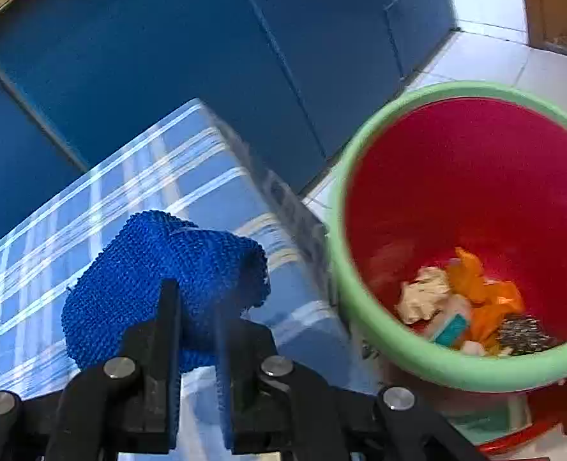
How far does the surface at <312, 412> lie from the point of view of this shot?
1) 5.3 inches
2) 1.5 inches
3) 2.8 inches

3)

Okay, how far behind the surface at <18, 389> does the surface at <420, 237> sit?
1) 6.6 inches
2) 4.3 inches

1)

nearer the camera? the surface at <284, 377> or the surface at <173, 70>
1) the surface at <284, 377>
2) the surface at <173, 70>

1)

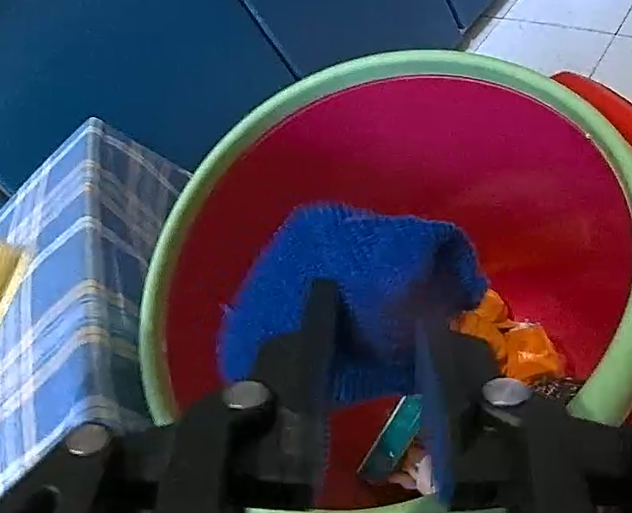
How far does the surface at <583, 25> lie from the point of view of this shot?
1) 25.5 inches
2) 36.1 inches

2)

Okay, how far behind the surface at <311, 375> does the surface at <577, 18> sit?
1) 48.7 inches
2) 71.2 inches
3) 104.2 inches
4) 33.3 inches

4)

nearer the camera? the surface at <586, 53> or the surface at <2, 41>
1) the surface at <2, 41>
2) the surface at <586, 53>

1)

